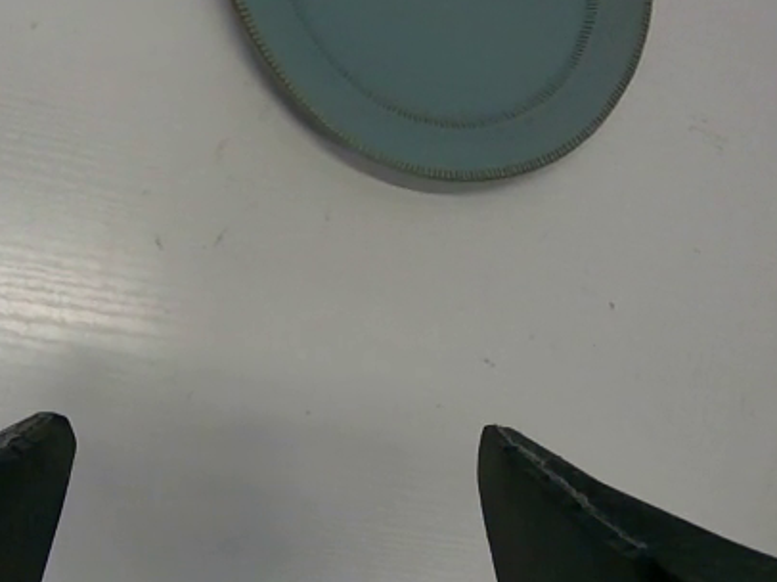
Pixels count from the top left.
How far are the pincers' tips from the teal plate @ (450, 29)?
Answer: 10.5 inches
